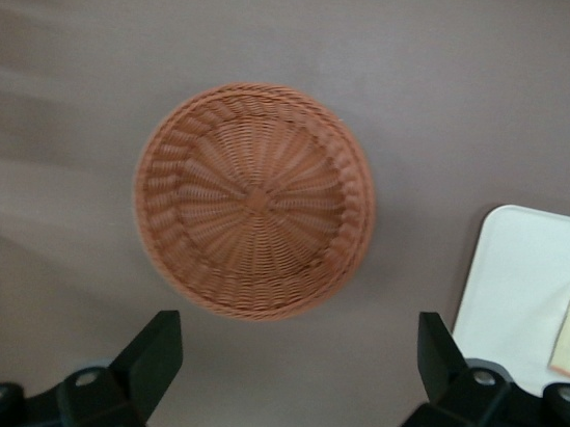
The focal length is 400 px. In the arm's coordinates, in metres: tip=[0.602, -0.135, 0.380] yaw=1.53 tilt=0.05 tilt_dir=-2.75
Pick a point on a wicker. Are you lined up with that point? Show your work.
Wicker: pixel (254, 189)
Going straight down, the gripper lands at: (328, 194)
Error right in the image ≈ -0.094 m
Error up in the image ≈ 0.006 m
Image right, in the arm's axes = (cos(yaw), sin(yaw)) = (cos(1.53), sin(1.53)) = (0.041, 0.999)
Image up, in the arm's axes = (-sin(yaw), cos(yaw)) = (-0.999, 0.041)
Move = error right * image right + error up * image up = -0.094 * (0.041, 0.999) + 0.006 * (-0.999, 0.041) = (-0.010, -0.094) m
Target = tip + move = (0.602, -0.135) + (-0.010, -0.094) = (0.592, -0.229) m
Length of the move = sqrt((-0.010)^2 + (-0.094)^2) = 0.095 m
Lined up (within 0.02 m)? 0.095 >= 0.02, so no
